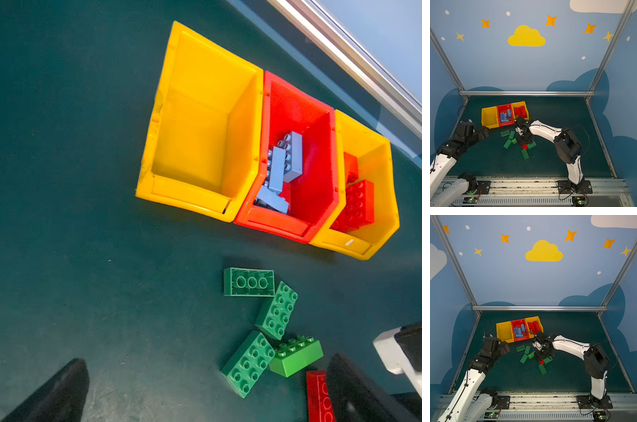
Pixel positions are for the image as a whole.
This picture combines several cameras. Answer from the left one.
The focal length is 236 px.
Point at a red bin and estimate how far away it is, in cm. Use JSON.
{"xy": [310, 175], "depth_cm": 34.9}
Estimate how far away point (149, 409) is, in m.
0.242
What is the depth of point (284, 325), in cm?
30.0
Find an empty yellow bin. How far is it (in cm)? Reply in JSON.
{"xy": [200, 128], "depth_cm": 33.8}
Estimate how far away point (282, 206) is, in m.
0.321
